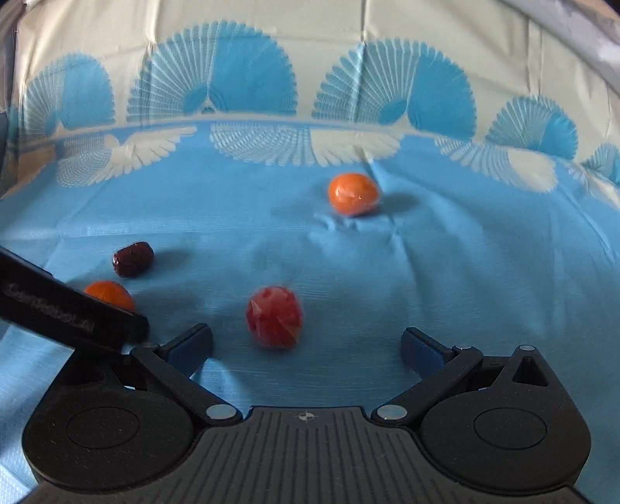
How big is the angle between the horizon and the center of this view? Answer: about 42°
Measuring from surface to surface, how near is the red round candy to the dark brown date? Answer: about 9 cm
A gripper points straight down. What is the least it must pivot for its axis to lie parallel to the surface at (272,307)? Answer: about 79°
